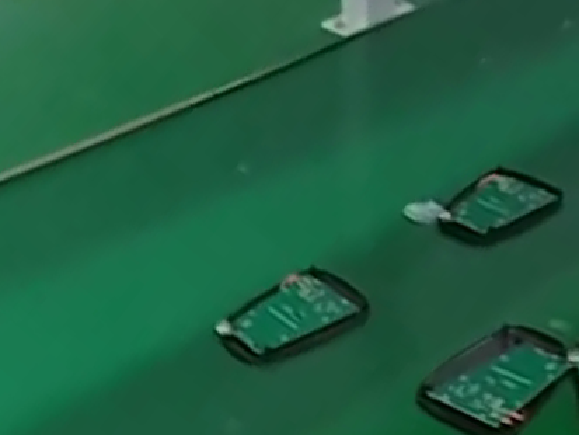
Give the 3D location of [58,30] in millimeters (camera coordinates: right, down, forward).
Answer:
(-275, -223, 1198)

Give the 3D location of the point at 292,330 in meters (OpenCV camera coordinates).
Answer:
(0.002, 0.074, 0.656)

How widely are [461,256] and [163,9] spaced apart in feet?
1.648

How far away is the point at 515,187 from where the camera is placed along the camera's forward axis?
78.8 centimetres

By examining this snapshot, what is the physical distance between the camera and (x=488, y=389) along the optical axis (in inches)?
23.07

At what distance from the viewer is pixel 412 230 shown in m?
0.771

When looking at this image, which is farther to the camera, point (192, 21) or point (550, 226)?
point (192, 21)

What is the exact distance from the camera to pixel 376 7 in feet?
3.562

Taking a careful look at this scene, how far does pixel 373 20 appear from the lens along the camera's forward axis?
3.628ft

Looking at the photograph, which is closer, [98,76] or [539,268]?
[539,268]

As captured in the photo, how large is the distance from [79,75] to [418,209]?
628 mm

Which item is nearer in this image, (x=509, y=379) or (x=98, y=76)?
(x=509, y=379)

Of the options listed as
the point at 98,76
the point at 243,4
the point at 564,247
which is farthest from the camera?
the point at 98,76

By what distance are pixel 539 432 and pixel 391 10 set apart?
2.087 ft

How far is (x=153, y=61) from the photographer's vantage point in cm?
118.6

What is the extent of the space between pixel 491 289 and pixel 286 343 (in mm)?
226

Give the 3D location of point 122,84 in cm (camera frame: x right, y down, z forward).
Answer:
(-20.6, -16.3, 124.0)

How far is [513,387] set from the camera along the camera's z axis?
1.926 feet

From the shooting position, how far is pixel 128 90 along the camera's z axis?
4.074 feet

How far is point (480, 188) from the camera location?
78.6 cm

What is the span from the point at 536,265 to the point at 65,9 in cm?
66.4

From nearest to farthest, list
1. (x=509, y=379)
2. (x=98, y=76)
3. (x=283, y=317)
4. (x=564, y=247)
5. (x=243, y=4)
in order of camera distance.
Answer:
(x=509, y=379), (x=283, y=317), (x=564, y=247), (x=243, y=4), (x=98, y=76)

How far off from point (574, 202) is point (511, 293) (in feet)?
0.299
